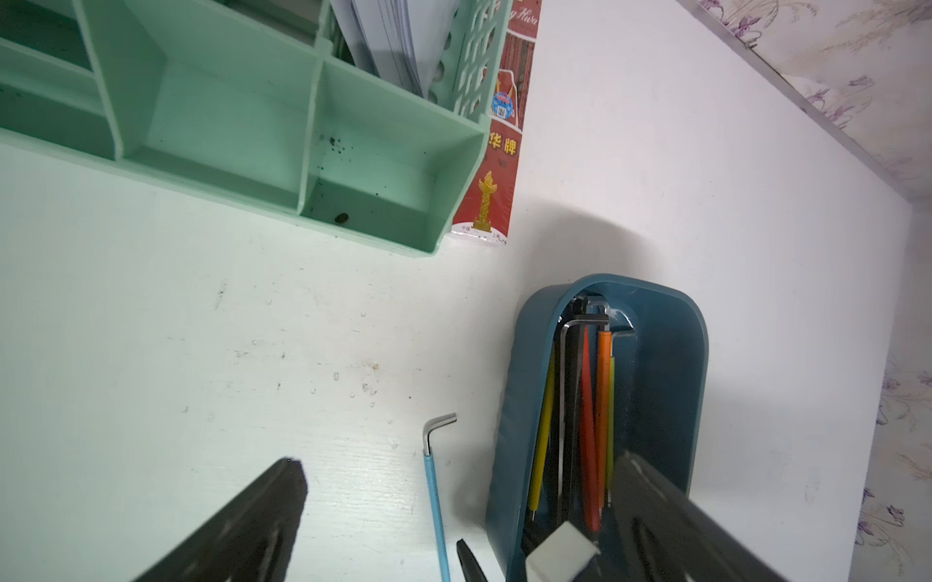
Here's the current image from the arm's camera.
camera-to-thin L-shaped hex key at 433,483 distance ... 25.9 centimeters
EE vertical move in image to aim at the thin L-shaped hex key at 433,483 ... Down
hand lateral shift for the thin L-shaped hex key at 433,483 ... 2.1 centimeters left
